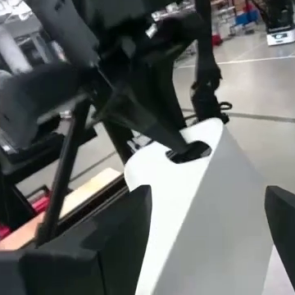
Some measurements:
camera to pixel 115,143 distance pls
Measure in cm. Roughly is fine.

It's about 52 centimetres away.

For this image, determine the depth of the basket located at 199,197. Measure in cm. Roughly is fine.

I'd say 15 centimetres.

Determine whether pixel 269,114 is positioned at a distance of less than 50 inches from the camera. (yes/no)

no

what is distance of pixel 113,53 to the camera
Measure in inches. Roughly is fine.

Looks like 7 inches.

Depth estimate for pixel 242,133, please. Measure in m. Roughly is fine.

Approximately 2.20 metres.

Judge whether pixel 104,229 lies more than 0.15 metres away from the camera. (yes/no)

no

